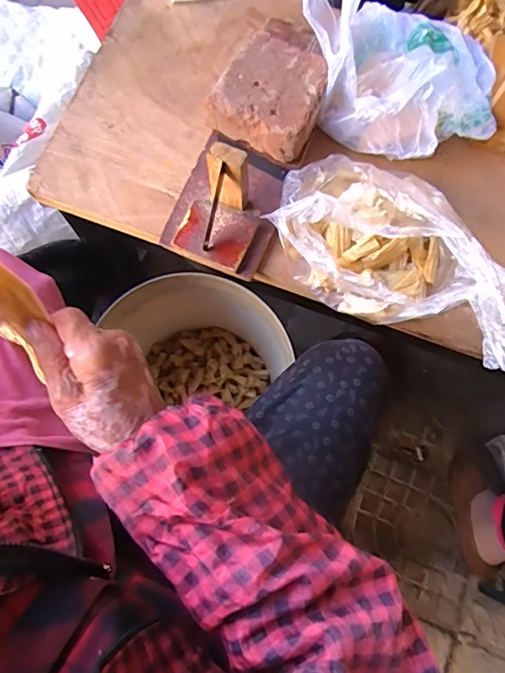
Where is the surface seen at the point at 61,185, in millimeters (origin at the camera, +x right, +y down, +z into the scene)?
(-233, -185, 581)

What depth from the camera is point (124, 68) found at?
2.034ft

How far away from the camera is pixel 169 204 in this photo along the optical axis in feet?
1.861

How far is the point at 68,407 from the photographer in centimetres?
29.2

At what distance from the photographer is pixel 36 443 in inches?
19.50

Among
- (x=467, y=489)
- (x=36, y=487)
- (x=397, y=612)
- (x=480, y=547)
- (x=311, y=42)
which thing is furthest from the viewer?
(x=467, y=489)

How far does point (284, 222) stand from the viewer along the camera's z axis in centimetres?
50.7

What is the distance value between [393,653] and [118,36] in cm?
73.5

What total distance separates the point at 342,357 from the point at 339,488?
13.2cm

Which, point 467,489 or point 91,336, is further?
point 467,489

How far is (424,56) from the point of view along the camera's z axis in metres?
0.537

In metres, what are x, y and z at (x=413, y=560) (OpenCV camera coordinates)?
(0.307, 0.427, 0.903)

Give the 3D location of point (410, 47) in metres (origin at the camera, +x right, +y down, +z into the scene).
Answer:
(0.195, -0.356, 0.585)

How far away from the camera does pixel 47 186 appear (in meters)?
0.584

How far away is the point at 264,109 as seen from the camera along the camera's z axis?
1.742ft

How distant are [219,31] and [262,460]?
588 mm

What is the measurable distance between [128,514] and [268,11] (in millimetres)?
648

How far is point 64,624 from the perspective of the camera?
11.04 inches

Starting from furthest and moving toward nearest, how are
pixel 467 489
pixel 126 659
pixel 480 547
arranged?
pixel 467 489
pixel 480 547
pixel 126 659

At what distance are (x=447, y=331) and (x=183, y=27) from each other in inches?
20.96

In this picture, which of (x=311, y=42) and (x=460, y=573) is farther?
(x=460, y=573)

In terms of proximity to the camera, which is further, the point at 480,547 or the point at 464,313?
the point at 480,547

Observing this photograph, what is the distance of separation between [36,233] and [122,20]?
34.1 cm
